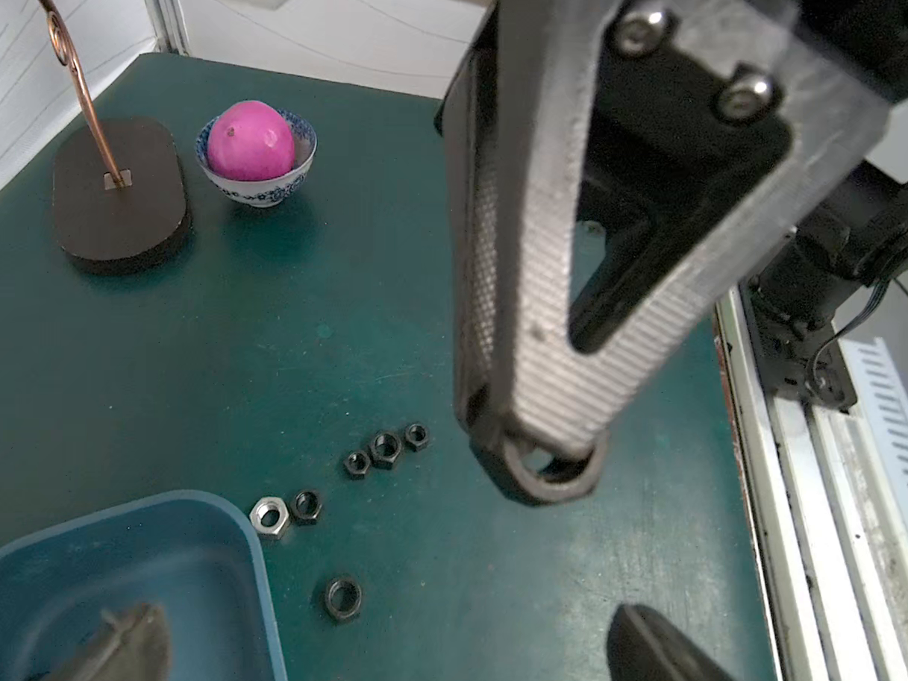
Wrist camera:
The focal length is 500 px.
Q1. If this photo were printed on thin paper, held up to a light and viewed from the back, on which side would the magenta ball be: left or right?
A1. right

Q2. For the magenta ball to be kept by the crop, which half of the frame should be trimmed off, left or right?
A2. right

